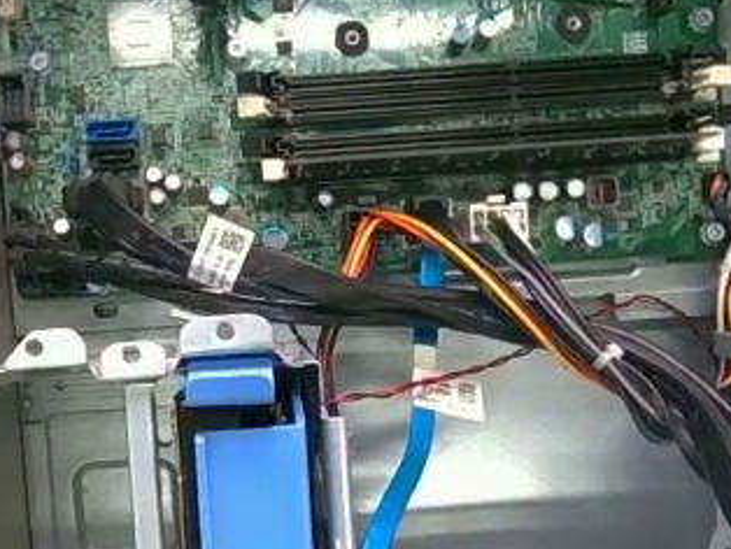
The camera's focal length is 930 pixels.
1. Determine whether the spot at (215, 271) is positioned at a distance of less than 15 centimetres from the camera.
no
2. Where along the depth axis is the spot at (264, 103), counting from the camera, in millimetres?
299 millimetres
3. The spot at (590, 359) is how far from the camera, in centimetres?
26.6 centimetres
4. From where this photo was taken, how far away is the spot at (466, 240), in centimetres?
30.2 centimetres
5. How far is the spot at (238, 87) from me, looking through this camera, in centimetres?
29.8 centimetres
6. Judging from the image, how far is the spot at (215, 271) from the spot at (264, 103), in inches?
3.0 inches
